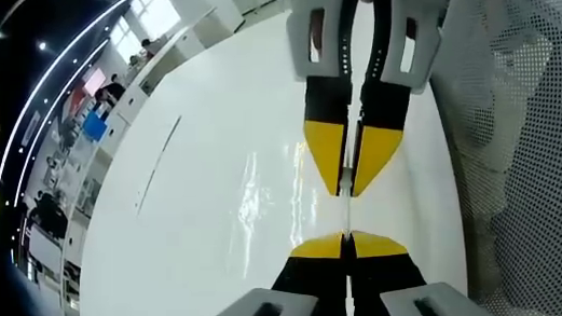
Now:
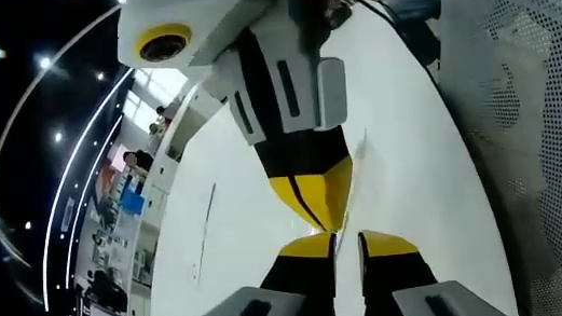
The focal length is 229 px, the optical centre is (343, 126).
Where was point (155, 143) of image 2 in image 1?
[132, 75]
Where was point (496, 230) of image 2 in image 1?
[456, 212]
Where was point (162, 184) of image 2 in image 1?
[127, 115]
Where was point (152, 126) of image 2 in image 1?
[133, 58]
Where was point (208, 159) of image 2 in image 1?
[181, 94]
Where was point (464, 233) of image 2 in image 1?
[423, 207]
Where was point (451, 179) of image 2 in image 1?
[420, 154]
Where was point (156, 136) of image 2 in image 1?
[135, 68]
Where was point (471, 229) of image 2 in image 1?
[431, 205]
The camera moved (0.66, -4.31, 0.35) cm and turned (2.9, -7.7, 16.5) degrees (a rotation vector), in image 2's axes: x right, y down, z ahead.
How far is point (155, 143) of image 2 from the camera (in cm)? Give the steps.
Match in image 1: (132, 75)
Lens distortion: too large to triangulate
Estimated depth ≈ 399.1 cm
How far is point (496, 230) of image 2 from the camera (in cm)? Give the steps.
Match in image 1: (456, 212)
Lens distortion: too large to triangulate
Estimated depth ≈ 15.8 cm
